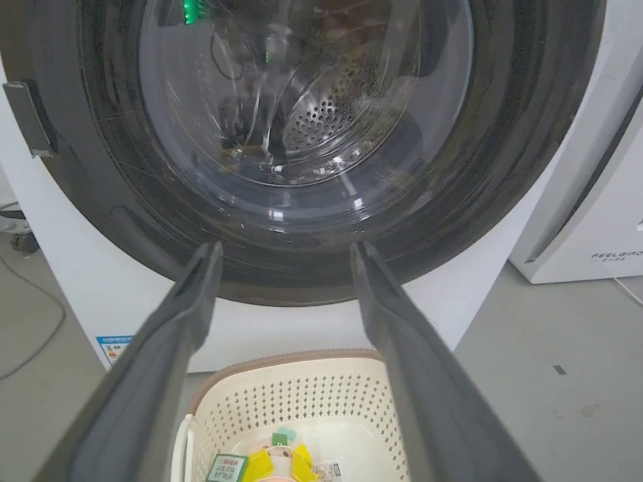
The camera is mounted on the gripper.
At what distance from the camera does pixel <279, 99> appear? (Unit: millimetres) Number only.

340

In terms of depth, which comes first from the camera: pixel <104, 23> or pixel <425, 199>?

pixel <104, 23>

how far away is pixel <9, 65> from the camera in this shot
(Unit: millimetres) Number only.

216

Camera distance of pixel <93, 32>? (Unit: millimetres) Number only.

231

